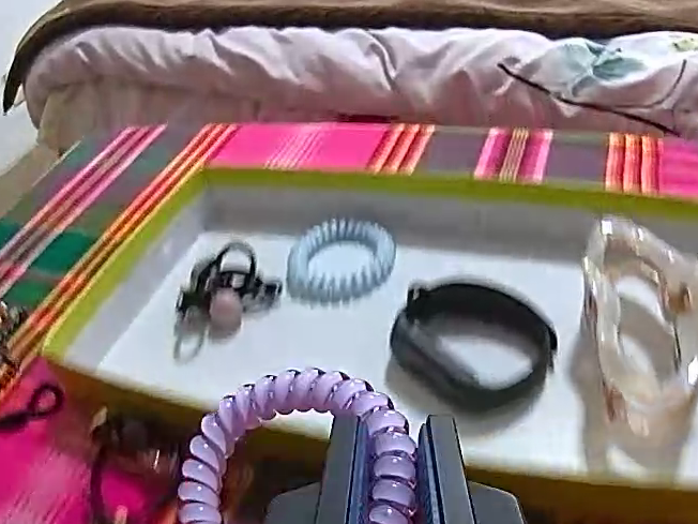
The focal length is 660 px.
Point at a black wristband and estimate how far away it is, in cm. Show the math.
Location: (418, 347)
Endpoints: (402, 310), (544, 381)
Span in pixels = sqrt((544 - 402)**2 + (381 - 310)**2) = 159 px
Real span ~ 6.5 cm
Distance from the camera = focal length * real span / span in pixels = 660 * 6.5 / 159 = 27.0 cm
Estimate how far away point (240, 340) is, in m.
0.29
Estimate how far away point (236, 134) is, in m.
0.46
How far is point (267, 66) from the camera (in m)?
0.71
